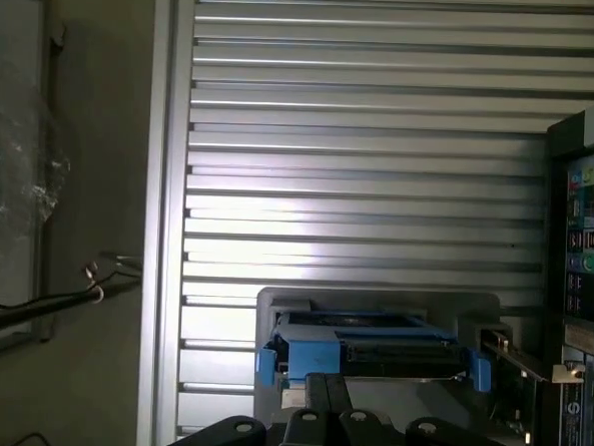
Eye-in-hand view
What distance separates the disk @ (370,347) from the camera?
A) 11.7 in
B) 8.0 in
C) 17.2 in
B) 8.0 in
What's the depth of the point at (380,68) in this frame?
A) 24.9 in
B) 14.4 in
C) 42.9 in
B) 14.4 in
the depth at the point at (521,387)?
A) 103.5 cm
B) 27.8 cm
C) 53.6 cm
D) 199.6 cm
B) 27.8 cm
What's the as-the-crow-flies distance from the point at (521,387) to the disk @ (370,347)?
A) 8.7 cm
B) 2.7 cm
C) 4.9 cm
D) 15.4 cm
D) 15.4 cm
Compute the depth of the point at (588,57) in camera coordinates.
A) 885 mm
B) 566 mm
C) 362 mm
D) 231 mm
C) 362 mm
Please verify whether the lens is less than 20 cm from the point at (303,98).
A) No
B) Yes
A) No
